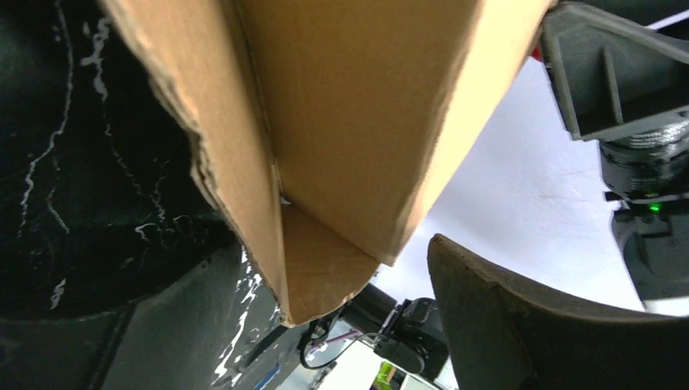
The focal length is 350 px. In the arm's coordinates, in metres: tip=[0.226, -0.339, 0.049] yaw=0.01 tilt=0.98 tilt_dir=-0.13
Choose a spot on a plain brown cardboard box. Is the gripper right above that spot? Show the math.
Plain brown cardboard box: at (331, 97)
Spot straight below the gripper: (277, 205)
Offset right in the image: about 0.004 m
Offset up in the image: about 0.074 m
Image right, in the arm's axes = (cos(yaw), sin(yaw)) = (cos(0.01), sin(0.01)) = (1.000, 0.010)
Image up, in the arm's axes = (-sin(yaw), cos(yaw)) = (-0.010, 1.000)
Move = offset right * image right + offset up * image up = 0.004 * (1.000, 0.010) + 0.074 * (-0.010, 1.000) = (0.003, 0.074) m
New position = tip + move = (0.226, -0.339) + (0.003, 0.074) = (0.229, -0.265) m
Distance to move = sqrt(0.003^2 + 0.074^2) = 0.074 m
Lined up (within 0.02 m)? 0.074 >= 0.02, so no
